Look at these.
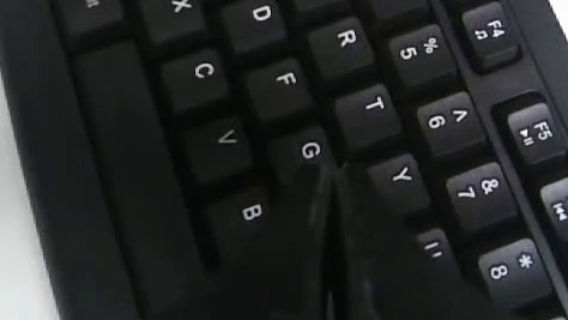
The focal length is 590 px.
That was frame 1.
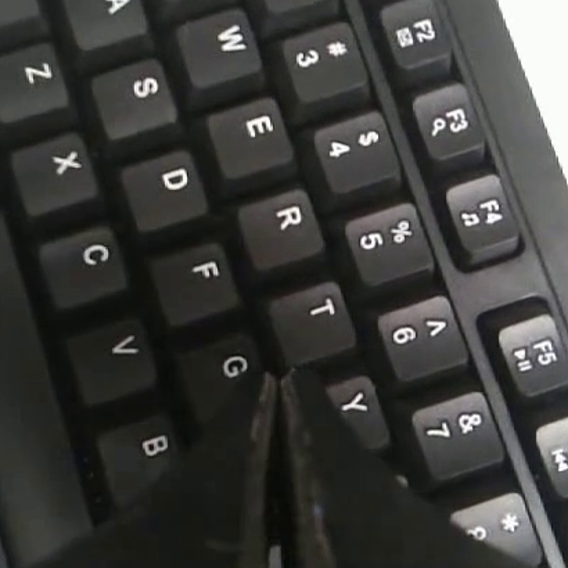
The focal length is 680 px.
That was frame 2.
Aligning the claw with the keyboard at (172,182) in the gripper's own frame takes 2 cm left and 4 cm up.
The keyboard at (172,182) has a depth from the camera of 13 cm.
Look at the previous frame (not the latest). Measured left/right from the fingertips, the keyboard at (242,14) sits 2 cm left.
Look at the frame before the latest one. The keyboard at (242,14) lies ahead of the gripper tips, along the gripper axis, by 5 cm.
